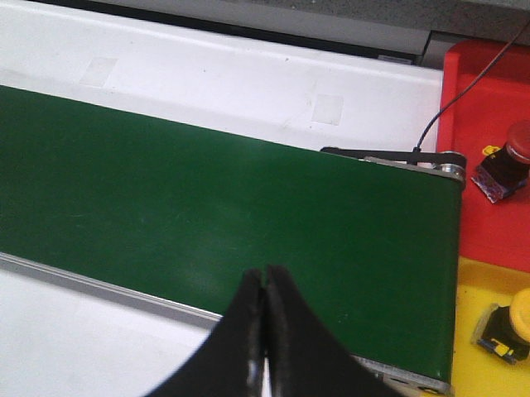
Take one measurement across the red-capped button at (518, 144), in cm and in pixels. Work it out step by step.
Actual size ~ 3.2 cm
Edges: (518, 121), (518, 160)
Size in pixels = 160 - 121 = 39 px
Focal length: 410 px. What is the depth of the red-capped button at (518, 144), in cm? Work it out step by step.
Depth = focal length * actual size / size in pixels = 410 * 3.2 / 39 = 33.6 cm
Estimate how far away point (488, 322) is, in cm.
30.6
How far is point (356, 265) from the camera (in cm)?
28.8
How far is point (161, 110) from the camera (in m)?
0.458
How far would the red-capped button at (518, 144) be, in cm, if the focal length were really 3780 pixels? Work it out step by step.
Depth = focal length * actual size / size in pixels = 3780 * 3.2 / 39 = 310.2 cm
